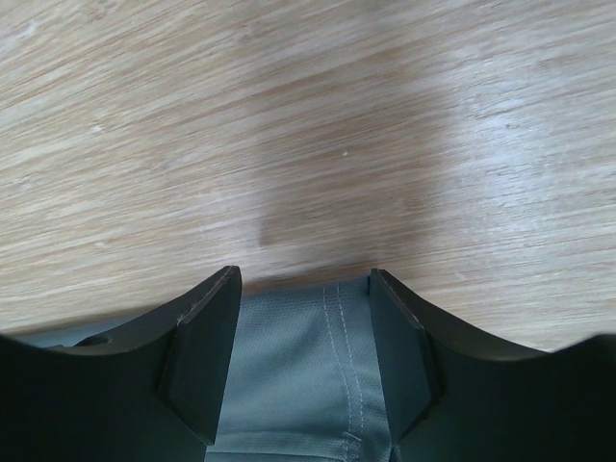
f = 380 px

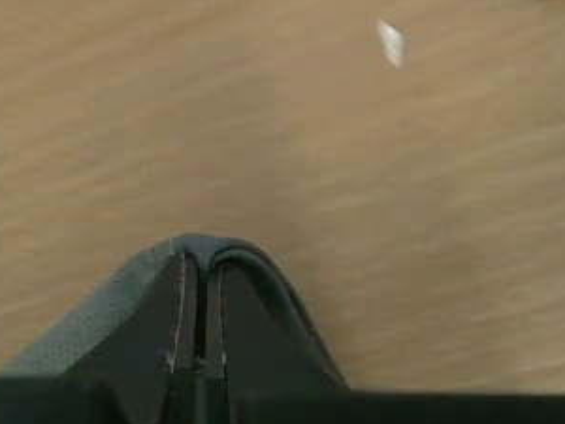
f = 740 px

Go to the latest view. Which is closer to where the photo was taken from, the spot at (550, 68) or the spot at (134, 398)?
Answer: spot at (134, 398)
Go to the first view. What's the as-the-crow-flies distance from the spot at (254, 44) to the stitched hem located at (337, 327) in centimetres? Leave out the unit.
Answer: 11.9
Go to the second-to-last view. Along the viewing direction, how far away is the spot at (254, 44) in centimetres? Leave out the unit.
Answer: 12.9
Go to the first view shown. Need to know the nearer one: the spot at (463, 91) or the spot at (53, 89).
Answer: spot at (463, 91)
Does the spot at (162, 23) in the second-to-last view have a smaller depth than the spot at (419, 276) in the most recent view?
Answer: yes
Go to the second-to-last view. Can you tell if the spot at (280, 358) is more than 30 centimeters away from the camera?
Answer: no
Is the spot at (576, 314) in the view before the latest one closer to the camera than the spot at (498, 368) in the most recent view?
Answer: yes
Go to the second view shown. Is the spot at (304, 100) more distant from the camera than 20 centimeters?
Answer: yes
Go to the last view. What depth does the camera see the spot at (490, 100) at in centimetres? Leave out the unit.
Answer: 45.2
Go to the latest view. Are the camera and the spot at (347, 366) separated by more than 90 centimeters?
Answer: no
